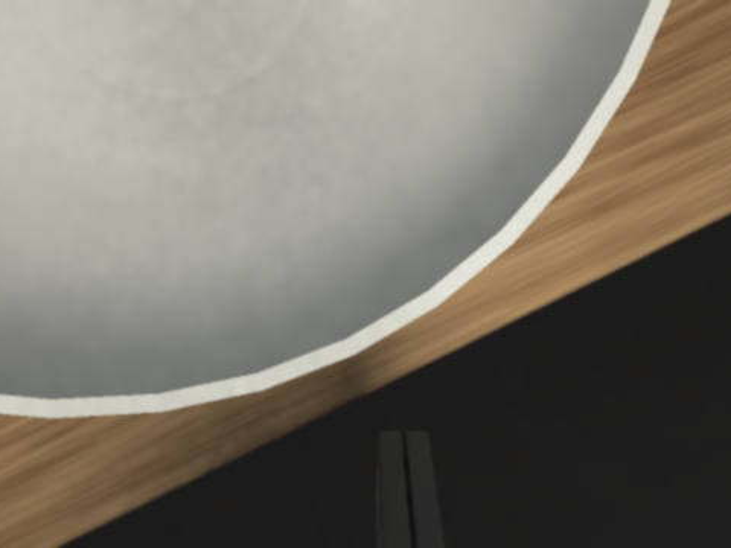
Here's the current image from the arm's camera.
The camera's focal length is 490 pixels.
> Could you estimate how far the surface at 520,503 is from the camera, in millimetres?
Around 355 millimetres.
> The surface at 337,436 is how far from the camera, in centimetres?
Around 53.2 centimetres.
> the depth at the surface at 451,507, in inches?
Around 14.8 inches.
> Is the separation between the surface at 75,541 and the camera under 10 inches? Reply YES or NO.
NO.
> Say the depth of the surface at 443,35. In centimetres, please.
Around 11.3 centimetres.
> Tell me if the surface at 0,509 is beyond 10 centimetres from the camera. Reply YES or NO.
YES.
